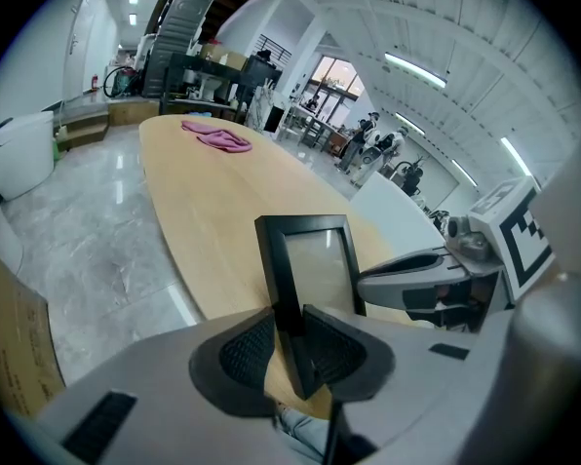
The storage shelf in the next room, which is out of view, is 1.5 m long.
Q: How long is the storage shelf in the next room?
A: The storage shelf in the next room is 1.5 m long.
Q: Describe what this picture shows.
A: A robot gripper's dark fingertips are at a black frame over a long light wooden table with a pink cloth on it, in a bright workshop-like room with a shiny tiled floor.
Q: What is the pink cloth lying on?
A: The light wooden table
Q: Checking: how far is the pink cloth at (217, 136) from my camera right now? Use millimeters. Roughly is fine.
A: 330 millimetres
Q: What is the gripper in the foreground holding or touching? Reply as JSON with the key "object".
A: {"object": "black picture frame"}
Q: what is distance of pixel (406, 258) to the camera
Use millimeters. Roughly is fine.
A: 140 millimetres
